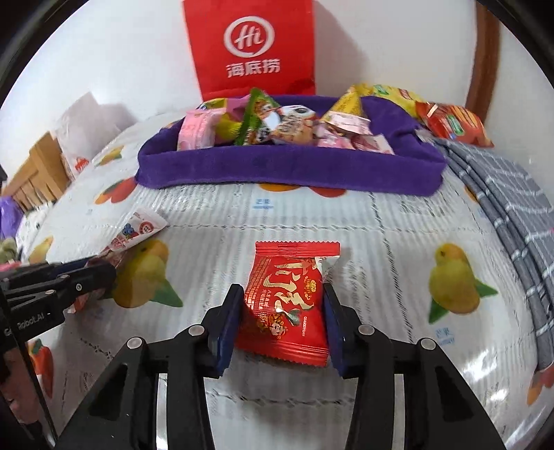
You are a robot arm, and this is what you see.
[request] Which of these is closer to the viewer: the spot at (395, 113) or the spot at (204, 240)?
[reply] For the spot at (395, 113) versus the spot at (204, 240), closer to the camera is the spot at (204, 240).
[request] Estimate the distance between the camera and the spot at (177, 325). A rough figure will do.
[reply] Seen from the camera, the spot at (177, 325) lies at a depth of 11 centimetres.
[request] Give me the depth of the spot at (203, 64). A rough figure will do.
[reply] In camera coordinates, the spot at (203, 64) has a depth of 28 centimetres.
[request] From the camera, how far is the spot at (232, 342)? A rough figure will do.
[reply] The spot at (232, 342) has a depth from the camera of 8 centimetres.
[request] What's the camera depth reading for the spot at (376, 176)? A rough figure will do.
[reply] The z-distance from the camera to the spot at (376, 176) is 17 centimetres.
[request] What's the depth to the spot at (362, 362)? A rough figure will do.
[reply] The estimated depth of the spot at (362, 362) from the camera is 6 centimetres.
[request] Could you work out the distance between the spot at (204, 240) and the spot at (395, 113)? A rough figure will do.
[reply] The spot at (204, 240) and the spot at (395, 113) sit about 31 centimetres from each other.
